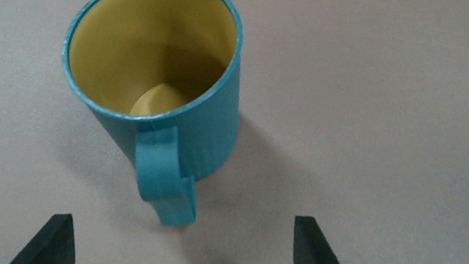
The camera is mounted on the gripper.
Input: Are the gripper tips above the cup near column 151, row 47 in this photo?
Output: no
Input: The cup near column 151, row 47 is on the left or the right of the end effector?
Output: left
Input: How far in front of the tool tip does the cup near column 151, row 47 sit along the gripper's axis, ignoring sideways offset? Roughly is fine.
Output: 9 cm
